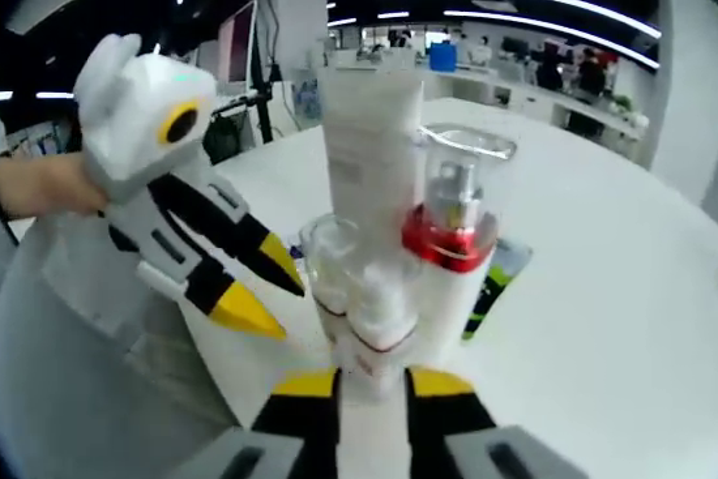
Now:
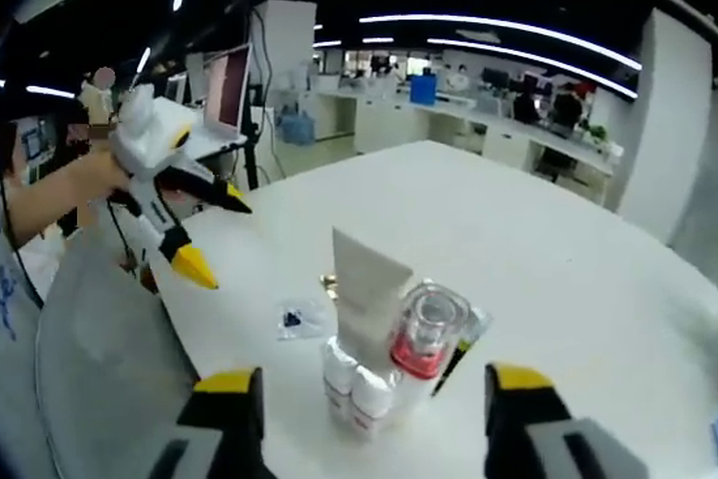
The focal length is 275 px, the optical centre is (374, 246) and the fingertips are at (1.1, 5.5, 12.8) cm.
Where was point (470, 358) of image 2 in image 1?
[508, 296]
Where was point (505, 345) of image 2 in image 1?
[550, 281]
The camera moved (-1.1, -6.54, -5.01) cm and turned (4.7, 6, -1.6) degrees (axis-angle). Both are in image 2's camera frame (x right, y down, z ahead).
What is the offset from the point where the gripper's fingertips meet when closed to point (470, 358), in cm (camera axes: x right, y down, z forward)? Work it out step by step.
Same point in image 1: (508, 296)
Lens distortion: too large to triangulate
Estimated depth ≈ 29.7 cm
Right of the camera ≈ 11.6 cm
Down from the camera ≈ 13.5 cm
From the fingertips = (right, down, depth) - fingertips = (11.6, 13.5, 29.7) - (1.1, 5.5, 12.8) = (10.5, 8.0, 16.9) cm
Between the fingers? no
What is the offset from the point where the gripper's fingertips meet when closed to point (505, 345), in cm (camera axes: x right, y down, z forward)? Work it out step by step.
Same point in image 1: (550, 281)
Lens distortion: too large to triangulate
Estimated depth ≈ 31.1 cm
Right of the camera ≈ 17.0 cm
Down from the camera ≈ 12.9 cm
From the fingertips = (right, down, depth) - fingertips = (17.0, 12.9, 31.1) - (1.1, 5.5, 12.8) = (15.9, 7.4, 18.3) cm
Between the fingers? no
